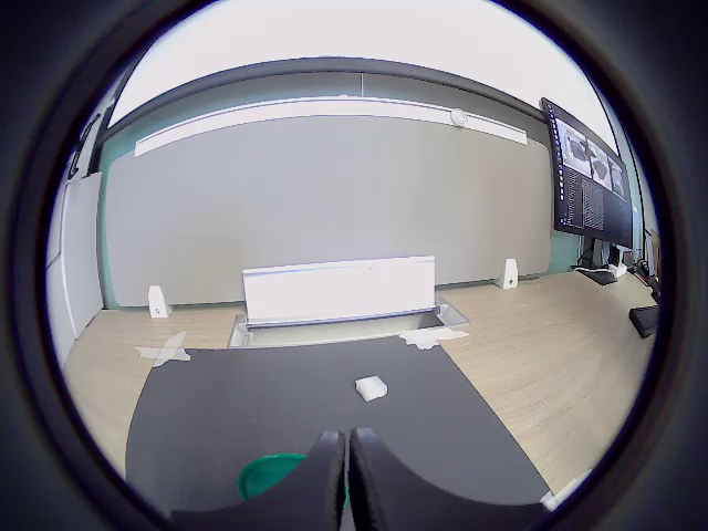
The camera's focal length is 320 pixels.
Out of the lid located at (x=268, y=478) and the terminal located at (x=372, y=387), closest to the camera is the lid.
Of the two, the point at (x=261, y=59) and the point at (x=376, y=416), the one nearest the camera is the point at (x=376, y=416).
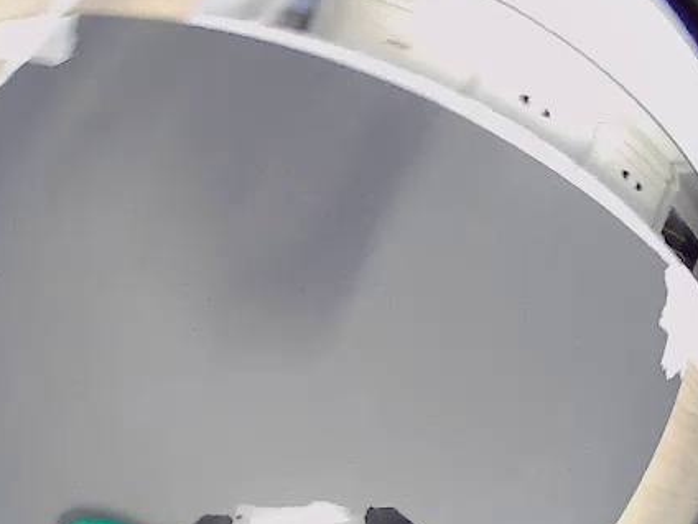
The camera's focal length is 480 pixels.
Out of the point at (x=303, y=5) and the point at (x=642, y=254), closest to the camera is the point at (x=642, y=254).
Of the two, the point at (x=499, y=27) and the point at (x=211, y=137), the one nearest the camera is the point at (x=211, y=137).
